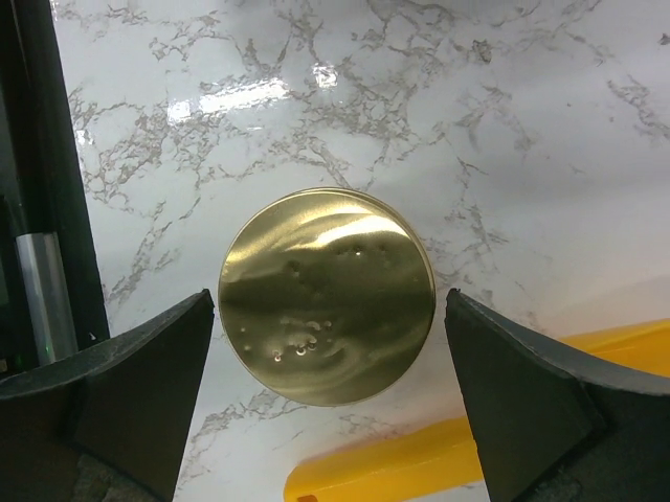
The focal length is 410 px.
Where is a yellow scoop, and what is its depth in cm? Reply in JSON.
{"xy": [429, 460], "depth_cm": 18.0}
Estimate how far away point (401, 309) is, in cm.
14.7
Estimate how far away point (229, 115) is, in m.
0.222
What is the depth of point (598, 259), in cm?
20.1
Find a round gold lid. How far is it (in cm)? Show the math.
Pixel: (327, 287)
Opposite edges: (279, 201), (376, 393)
Span in the image = √((376 - 279)² + (393 - 201)²) = 215 px
Real span ≈ 8.1 cm
Distance from the camera = focal length · real span / span in the image = 410 · 8.1 / 215 = 15.4 cm
